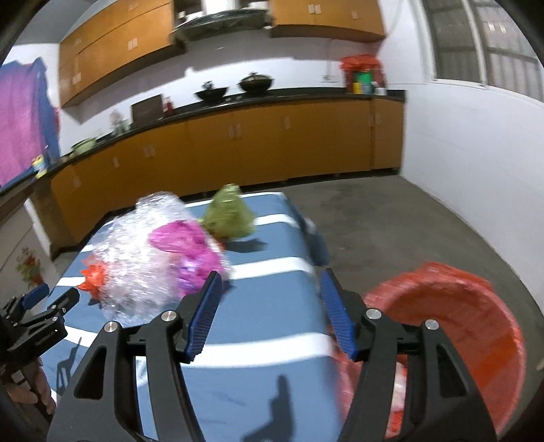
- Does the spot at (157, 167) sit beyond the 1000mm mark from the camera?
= Yes.
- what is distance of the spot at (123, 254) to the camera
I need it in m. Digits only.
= 0.255
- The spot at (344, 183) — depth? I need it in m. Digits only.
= 1.729
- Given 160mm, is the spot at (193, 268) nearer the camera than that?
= No.
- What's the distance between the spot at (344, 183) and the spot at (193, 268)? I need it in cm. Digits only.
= 170.0
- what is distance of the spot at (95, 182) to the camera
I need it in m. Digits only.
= 1.499
